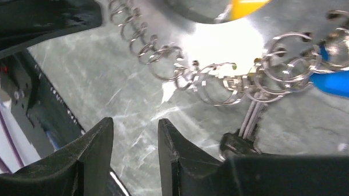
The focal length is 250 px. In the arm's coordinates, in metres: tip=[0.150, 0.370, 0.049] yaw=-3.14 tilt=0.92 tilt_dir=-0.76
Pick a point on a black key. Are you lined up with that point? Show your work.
Black key: pixel (236, 141)
Where the gripper would land if lowered vertically: (172, 107)
Error right in the picture ≈ 0.047 m
Error up in the picture ≈ -0.009 m
Picture right, in the arm's axes = (cos(yaw), sin(yaw)) = (cos(-3.14), sin(-3.14)) = (-1.000, -0.002)
Picture up, in the arm's axes = (-sin(yaw), cos(yaw)) = (0.002, -1.000)
Move = error right × picture right + error up × picture up = 0.047 × (-1.000, -0.002) + (-0.009) × (0.002, -1.000) = (-0.047, 0.009) m
Goal = tip + move = (0.150, 0.370) + (-0.047, 0.009) = (0.103, 0.379) m
Length of the move = √((-0.047)² + 0.009²) = 0.048 m
Lined up (within 0.02 m)? 0.048 ≥ 0.02, so no
